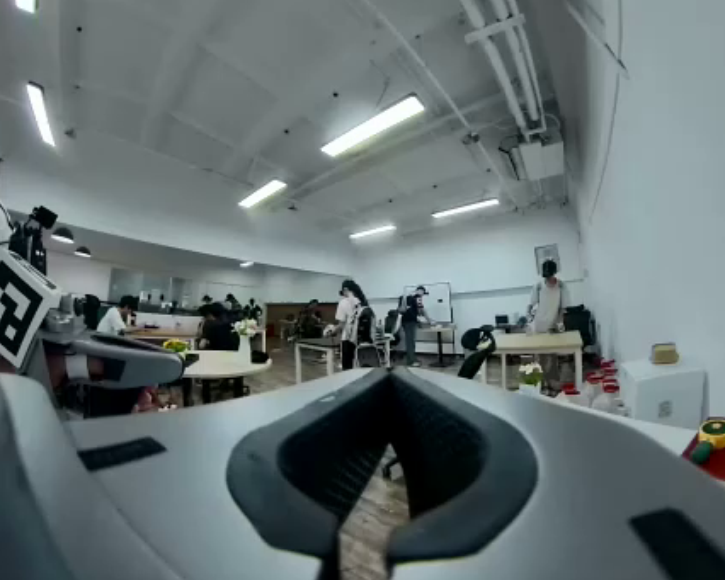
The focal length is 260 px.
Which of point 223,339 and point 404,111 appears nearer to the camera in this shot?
point 404,111

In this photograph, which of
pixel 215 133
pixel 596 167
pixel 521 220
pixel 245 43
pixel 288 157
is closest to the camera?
pixel 596 167

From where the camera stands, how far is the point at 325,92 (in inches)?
105.94

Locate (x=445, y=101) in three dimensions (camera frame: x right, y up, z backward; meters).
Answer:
(1.058, 2.473, -2.686)

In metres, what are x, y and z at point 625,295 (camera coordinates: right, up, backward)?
(2.204, -0.156, -1.558)

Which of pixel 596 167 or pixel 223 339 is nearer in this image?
pixel 596 167

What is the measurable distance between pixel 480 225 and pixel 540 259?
5.331 ft

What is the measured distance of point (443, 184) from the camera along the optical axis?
4.801 meters

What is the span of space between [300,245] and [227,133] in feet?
10.385

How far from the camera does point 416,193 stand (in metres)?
5.225

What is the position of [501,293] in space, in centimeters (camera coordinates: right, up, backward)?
(310.6, -16.1, -532.9)

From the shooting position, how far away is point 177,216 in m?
4.345

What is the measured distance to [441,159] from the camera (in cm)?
389.2

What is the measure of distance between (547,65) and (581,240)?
3637 mm

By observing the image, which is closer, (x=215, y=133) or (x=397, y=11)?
(x=397, y=11)

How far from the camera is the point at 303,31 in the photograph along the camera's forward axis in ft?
5.918

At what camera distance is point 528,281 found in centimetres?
493.7

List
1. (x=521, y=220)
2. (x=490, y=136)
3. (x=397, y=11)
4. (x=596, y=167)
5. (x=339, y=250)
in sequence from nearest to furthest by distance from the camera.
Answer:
1. (x=397, y=11)
2. (x=596, y=167)
3. (x=490, y=136)
4. (x=521, y=220)
5. (x=339, y=250)

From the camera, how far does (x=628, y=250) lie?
1312 millimetres

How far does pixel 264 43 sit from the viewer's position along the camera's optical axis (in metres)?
1.922

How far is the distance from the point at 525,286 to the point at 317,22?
19.090 ft

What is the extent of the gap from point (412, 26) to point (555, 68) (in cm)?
156.9

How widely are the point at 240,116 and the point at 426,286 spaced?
5.401 meters
